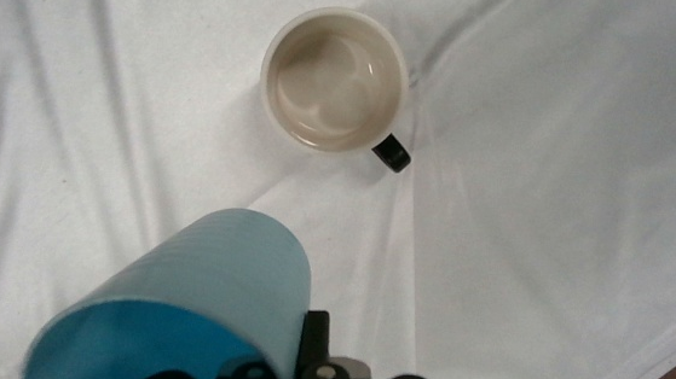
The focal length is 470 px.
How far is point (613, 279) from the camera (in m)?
0.42
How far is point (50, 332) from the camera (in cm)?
12.4
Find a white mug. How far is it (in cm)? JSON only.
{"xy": [334, 73], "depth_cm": 37.3}
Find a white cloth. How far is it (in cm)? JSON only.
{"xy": [530, 270], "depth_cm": 41.4}
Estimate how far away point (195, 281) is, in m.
0.12
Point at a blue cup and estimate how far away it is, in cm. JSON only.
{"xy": [219, 295], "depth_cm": 11.7}
